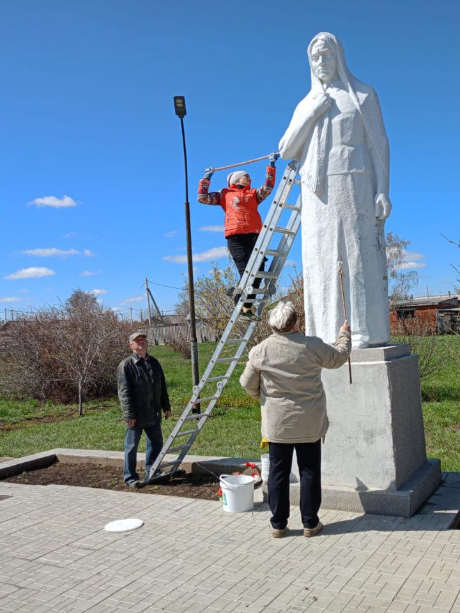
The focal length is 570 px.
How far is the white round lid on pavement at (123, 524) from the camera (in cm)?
511.3
